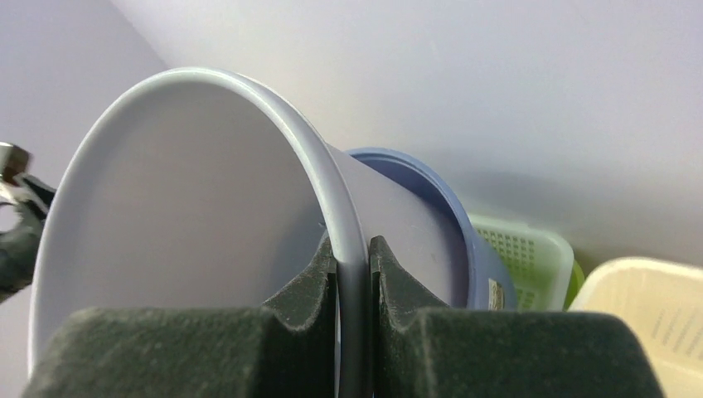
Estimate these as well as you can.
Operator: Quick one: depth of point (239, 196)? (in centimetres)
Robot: 24.3
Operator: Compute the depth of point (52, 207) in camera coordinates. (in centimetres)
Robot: 22.1
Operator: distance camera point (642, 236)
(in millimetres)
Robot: 366
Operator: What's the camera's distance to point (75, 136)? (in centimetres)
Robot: 66.5
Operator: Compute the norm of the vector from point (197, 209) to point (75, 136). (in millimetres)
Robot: 611
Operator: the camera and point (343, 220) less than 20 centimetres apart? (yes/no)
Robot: Yes
